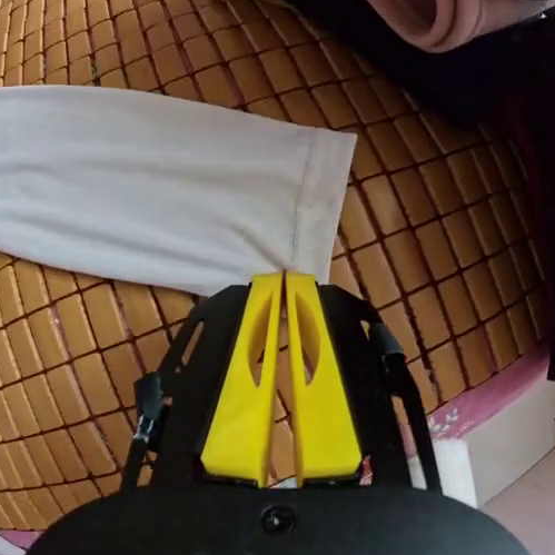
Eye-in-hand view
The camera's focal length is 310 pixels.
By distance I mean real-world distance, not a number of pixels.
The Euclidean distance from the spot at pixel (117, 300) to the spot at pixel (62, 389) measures 9.8 cm.
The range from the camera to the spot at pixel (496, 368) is 23.7 cm.
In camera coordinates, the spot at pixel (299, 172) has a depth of 23.8 cm.
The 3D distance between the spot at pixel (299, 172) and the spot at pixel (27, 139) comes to 27.4 cm.
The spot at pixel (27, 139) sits 23.4 cm from the camera.
